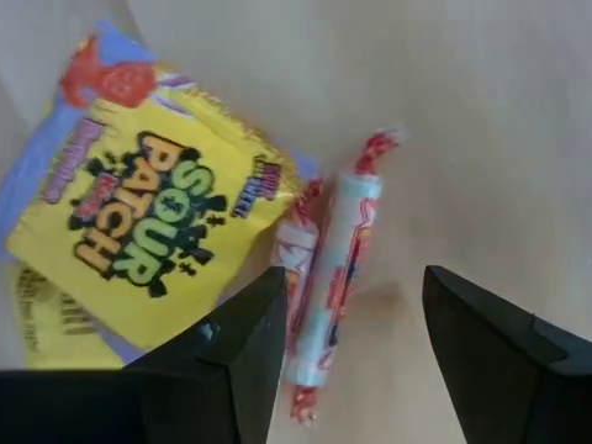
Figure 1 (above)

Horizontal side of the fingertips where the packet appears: left
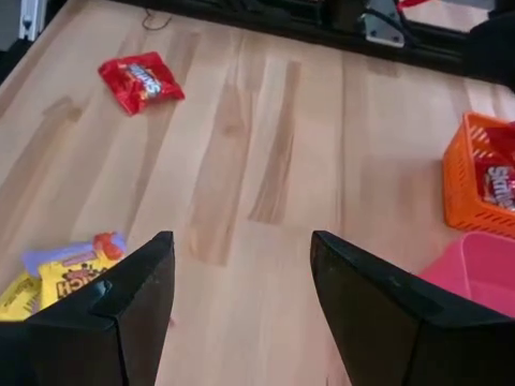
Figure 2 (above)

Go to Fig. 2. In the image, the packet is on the left.
